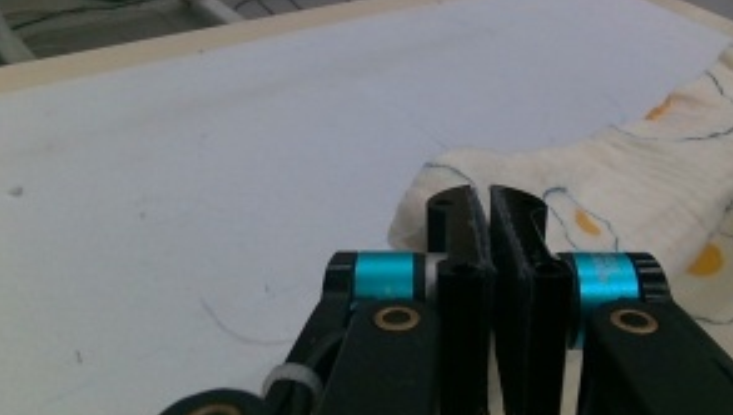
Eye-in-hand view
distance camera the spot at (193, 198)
Approximately 258 millimetres.

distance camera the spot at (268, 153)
Approximately 286 millimetres.

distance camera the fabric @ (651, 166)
Approximately 171 millimetres.

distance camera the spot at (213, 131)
Approximately 300 millimetres.

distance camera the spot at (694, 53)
Approximately 409 millimetres.

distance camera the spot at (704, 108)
Approximately 198 millimetres.

